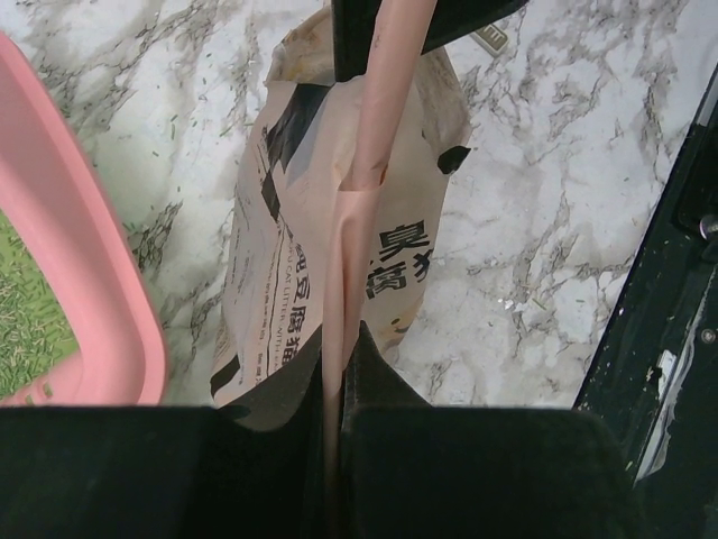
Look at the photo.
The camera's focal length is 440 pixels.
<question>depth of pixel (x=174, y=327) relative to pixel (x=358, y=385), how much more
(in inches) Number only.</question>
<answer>10.8</answer>
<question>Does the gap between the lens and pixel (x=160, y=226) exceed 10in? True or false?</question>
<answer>True.</answer>
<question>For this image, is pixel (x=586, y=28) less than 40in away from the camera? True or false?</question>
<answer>True.</answer>
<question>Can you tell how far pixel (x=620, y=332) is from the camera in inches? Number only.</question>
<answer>14.8</answer>
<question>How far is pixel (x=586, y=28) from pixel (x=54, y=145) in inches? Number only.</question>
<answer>19.1</answer>
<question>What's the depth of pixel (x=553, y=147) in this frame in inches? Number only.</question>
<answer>16.1</answer>
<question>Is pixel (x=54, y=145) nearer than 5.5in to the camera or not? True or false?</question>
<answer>False.</answer>
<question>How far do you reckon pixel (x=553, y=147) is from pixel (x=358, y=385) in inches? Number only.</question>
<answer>15.5</answer>
